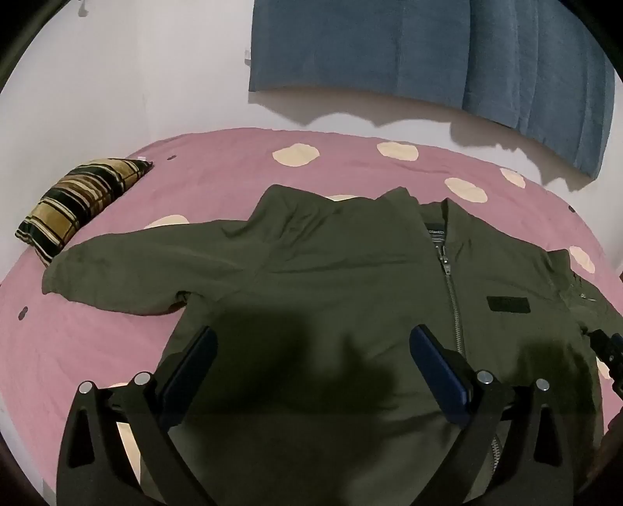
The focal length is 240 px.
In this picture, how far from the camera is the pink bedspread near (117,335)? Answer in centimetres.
around 18.4 cm
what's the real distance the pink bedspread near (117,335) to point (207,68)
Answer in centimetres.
around 92.8 cm
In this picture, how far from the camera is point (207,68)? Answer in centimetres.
around 61.0 cm
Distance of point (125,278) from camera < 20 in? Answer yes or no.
yes
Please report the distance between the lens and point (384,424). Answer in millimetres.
around 146 mm
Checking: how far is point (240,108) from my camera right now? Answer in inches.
around 28.7 in
